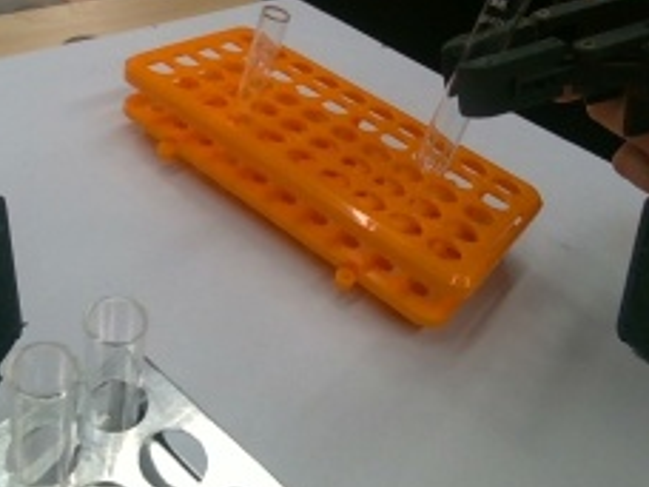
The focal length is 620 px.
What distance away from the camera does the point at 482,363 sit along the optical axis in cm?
33.2

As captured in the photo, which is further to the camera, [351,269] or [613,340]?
[613,340]

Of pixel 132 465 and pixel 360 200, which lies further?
pixel 360 200

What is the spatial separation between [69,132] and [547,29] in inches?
10.98

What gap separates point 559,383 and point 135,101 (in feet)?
0.96

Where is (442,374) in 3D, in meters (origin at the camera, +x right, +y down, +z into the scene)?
(0.057, 0.064, 0.319)

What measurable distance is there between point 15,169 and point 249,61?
5.84 inches

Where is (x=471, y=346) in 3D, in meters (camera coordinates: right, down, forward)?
(0.076, 0.053, 0.339)

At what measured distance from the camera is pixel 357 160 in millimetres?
354

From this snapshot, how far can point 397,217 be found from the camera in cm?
32.5

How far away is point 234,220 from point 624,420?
22.7cm

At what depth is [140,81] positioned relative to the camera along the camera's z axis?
0.36m

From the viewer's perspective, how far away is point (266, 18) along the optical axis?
1.005 feet

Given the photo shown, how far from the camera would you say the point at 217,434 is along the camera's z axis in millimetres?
176

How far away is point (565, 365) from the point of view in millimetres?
348

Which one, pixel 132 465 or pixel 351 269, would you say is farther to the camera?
pixel 351 269

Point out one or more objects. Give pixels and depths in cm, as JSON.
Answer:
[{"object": "orange rack", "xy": [331, 166], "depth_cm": 34.1}]

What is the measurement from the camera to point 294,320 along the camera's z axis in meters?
0.32
